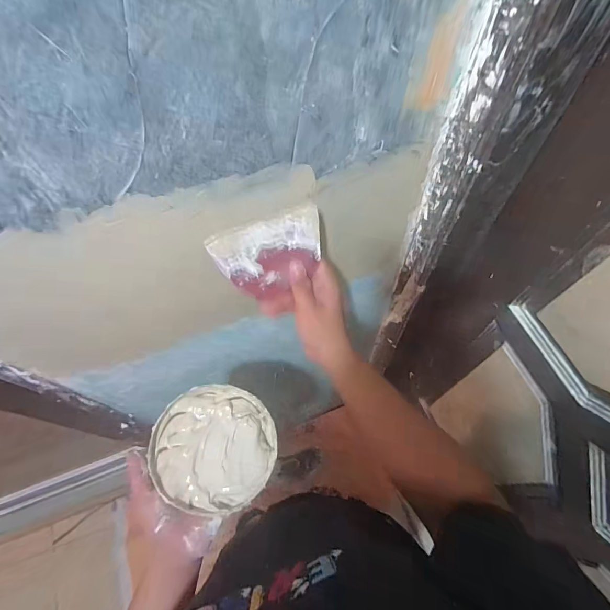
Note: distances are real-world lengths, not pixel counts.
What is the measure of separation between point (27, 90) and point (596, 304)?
1.773 feet

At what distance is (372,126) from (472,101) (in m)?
0.095

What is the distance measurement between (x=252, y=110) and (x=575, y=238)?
14.29 inches

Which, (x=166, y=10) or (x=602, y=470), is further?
(x=602, y=470)

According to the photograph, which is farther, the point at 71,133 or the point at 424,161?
the point at 424,161

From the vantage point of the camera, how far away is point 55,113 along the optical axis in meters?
0.248

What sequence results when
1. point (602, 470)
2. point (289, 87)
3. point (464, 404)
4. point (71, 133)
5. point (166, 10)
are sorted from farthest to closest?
point (464, 404), point (602, 470), point (289, 87), point (71, 133), point (166, 10)

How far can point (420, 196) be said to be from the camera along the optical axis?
0.472 meters

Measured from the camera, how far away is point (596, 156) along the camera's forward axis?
336 mm

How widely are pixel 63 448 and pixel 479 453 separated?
58.21 inches

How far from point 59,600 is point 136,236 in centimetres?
132.7

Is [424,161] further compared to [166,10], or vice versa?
[424,161]

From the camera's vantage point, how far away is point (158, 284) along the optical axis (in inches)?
23.20

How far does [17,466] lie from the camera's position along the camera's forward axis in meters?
1.295

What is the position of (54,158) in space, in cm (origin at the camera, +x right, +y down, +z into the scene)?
(-18.8, -11.0, 27.4)

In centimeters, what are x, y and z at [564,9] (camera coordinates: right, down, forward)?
(18.4, -20.9, 25.8)

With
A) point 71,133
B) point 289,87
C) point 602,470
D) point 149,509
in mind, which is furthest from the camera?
point 602,470

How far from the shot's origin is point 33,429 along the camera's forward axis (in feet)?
4.360

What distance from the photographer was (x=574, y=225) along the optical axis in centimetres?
39.3

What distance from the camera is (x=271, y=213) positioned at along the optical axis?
386mm

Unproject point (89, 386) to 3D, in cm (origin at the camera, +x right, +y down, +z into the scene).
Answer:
(-34.2, 13.0, 57.9)

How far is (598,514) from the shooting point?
0.505 meters

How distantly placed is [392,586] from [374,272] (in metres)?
0.432
